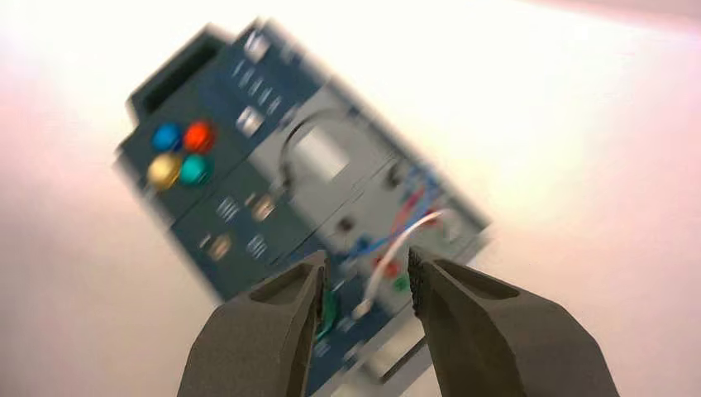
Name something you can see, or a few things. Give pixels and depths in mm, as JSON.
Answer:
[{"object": "box", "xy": [197, 184], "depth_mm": 337}]

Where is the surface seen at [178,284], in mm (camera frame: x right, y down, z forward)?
(-196, 99, 412)

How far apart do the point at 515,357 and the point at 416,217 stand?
238 mm

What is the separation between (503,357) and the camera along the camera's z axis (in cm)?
7.3

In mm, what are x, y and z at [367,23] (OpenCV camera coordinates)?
(28, -225, 444)

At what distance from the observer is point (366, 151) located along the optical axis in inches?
12.75

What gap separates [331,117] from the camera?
0.335 metres

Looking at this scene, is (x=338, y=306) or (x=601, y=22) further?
(x=601, y=22)

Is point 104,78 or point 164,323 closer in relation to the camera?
point 164,323

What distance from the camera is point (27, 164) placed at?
477mm

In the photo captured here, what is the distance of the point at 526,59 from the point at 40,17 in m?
0.689

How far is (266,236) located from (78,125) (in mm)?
361

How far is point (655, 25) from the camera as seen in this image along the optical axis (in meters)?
0.389

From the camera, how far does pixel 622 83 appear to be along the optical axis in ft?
1.258

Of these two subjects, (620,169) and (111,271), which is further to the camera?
(111,271)

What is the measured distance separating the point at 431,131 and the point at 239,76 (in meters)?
0.218

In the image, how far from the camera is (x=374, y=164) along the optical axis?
320mm

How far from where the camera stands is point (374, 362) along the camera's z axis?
0.294m
